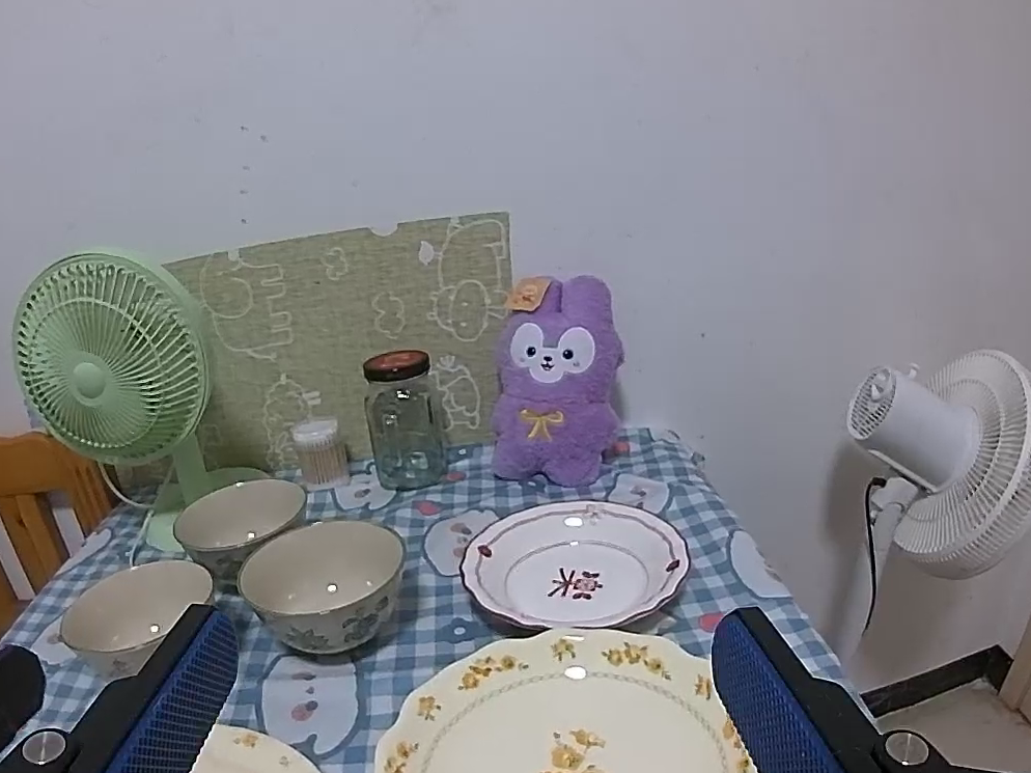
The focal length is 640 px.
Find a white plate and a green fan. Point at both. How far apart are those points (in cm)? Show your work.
White plate: at (561, 566), depth: about 52.4 cm
Green fan: at (106, 331), depth: about 48.9 cm
Difference in the image plane: about 44.3 cm
Depth difference = 52.4 - 48.9 = 3.5 cm
Total distance = sqrt(difference in the image plane^2 + depth difference^2) = sqrt(44.3^2 + 3.5^2) = 44.4 cm
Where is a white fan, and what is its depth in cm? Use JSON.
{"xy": [971, 439], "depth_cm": 57.9}
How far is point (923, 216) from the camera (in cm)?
68.3
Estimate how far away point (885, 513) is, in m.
0.662
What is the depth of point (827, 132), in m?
0.645
